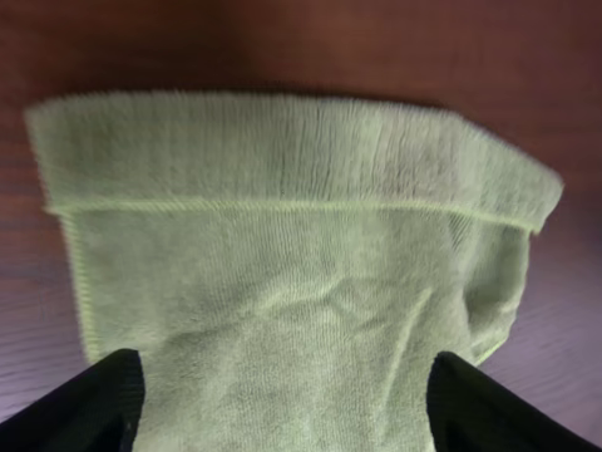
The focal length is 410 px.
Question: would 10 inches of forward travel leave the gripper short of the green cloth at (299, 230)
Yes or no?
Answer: No

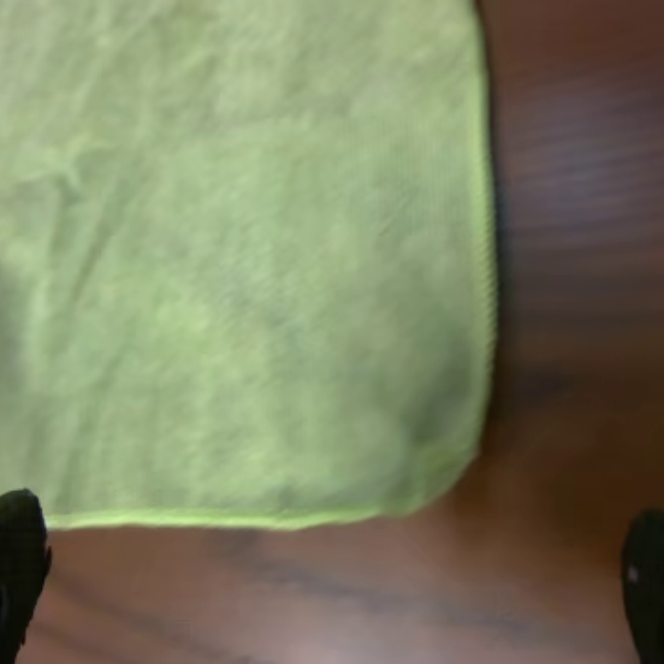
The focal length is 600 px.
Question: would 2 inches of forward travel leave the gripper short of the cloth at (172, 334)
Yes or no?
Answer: Yes

